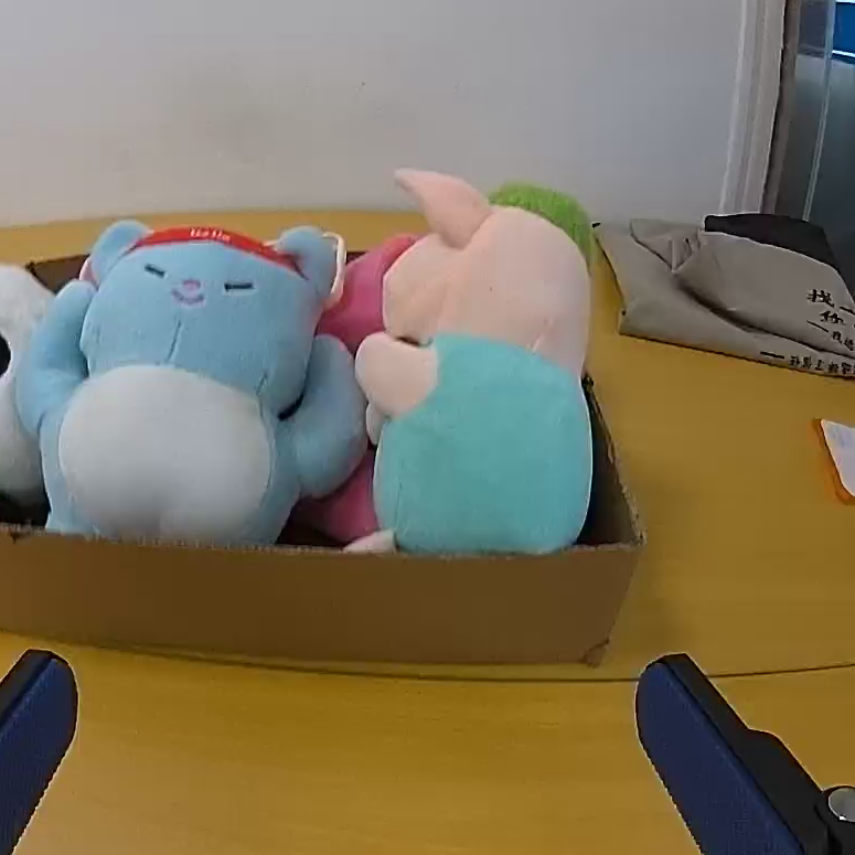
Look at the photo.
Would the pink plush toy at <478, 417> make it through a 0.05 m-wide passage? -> no
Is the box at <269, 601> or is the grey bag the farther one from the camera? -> the grey bag
